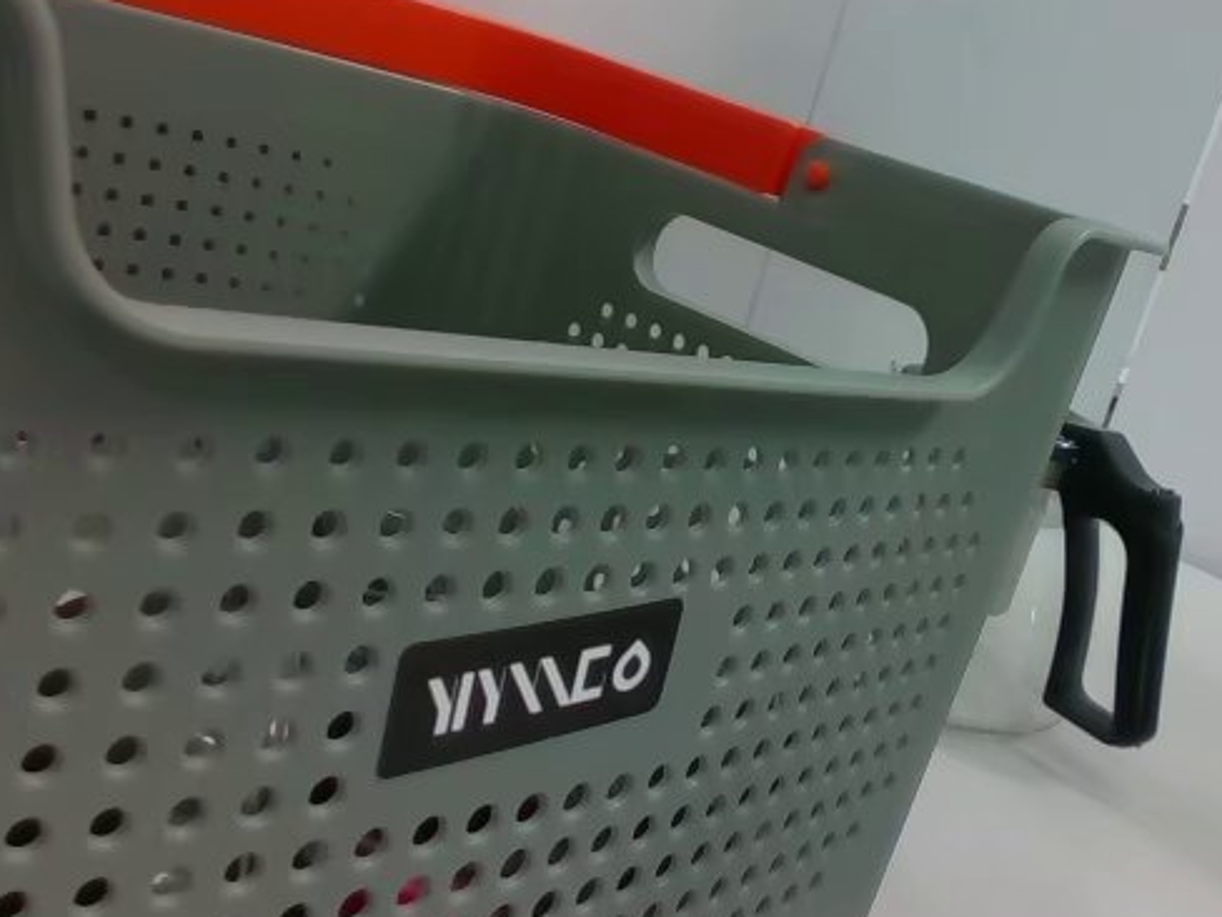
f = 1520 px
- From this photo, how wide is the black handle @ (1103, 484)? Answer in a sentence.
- The true width of the black handle @ (1103, 484) is 3.9 centimeters.
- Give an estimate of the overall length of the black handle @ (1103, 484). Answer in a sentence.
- Measured end to end, the black handle @ (1103, 484) is approximately 10.8 centimeters.
